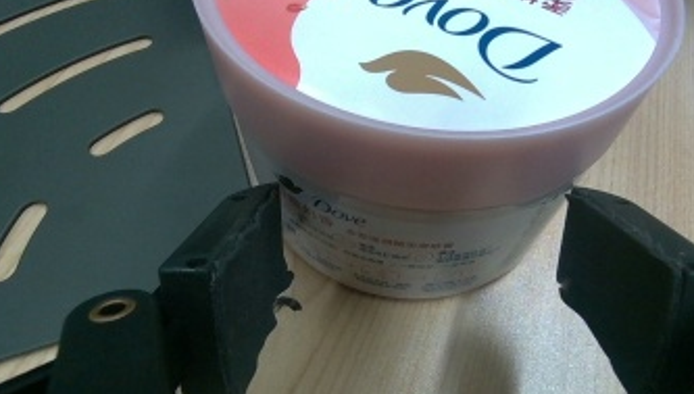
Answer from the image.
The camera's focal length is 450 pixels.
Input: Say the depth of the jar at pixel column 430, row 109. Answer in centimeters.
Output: 6.7 centimeters
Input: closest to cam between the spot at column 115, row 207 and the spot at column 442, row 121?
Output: The spot at column 442, row 121
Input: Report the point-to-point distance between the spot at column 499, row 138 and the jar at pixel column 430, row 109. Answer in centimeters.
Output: 1.1 centimeters
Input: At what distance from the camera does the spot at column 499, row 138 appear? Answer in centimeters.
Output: 6.4 centimeters
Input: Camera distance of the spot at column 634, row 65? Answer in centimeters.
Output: 6.9 centimeters
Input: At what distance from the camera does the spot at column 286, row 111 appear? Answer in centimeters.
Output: 7.0 centimeters
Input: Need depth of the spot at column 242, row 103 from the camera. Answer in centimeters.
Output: 7.9 centimeters
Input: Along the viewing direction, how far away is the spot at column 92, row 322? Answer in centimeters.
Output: 6.4 centimeters
